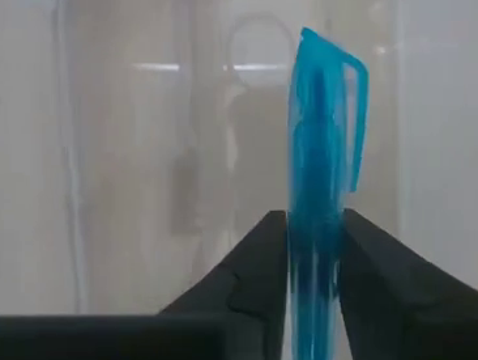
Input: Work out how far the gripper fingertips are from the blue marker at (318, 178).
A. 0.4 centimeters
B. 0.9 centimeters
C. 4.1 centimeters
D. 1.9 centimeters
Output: D. 1.9 centimeters
